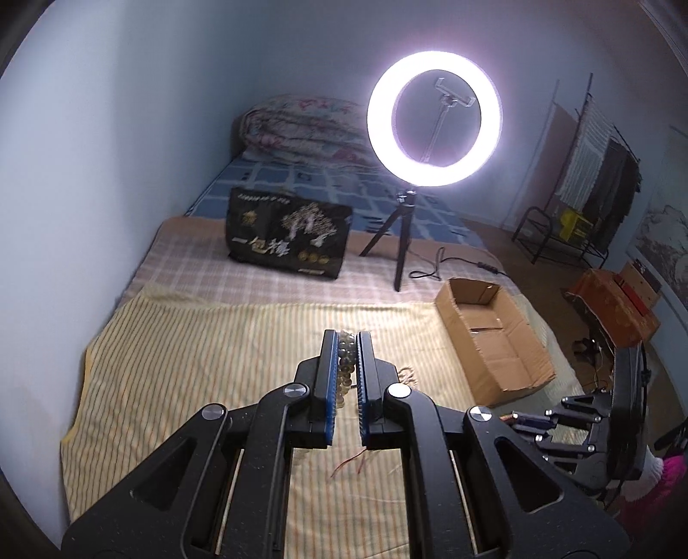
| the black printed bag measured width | 13.9 cm |
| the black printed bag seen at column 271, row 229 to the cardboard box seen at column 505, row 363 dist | 51.9 cm |
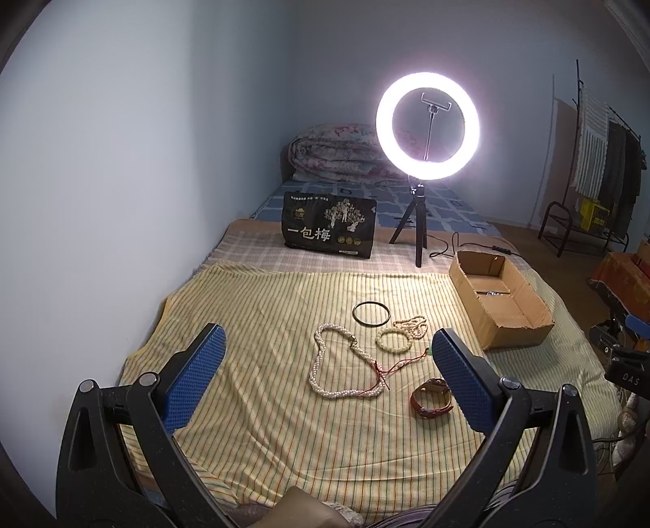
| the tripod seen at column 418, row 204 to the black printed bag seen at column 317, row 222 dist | 26.1 cm |
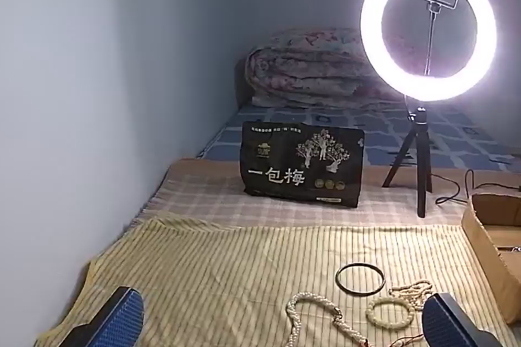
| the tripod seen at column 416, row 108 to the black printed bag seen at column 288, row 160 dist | 26.6 cm |
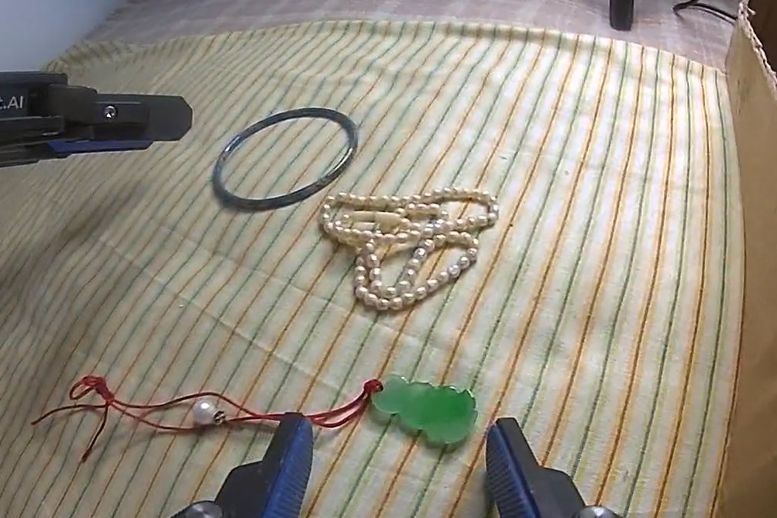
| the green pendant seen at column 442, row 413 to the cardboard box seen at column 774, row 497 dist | 9.6 cm |
